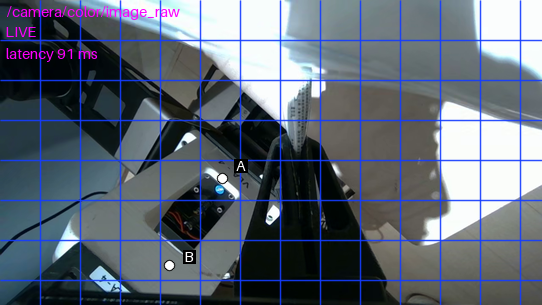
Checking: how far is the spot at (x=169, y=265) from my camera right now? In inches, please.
Around 9.9 inches
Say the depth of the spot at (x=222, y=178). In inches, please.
Around 15.7 inches
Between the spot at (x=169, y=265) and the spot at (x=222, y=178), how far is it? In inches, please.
Around 6.4 inches
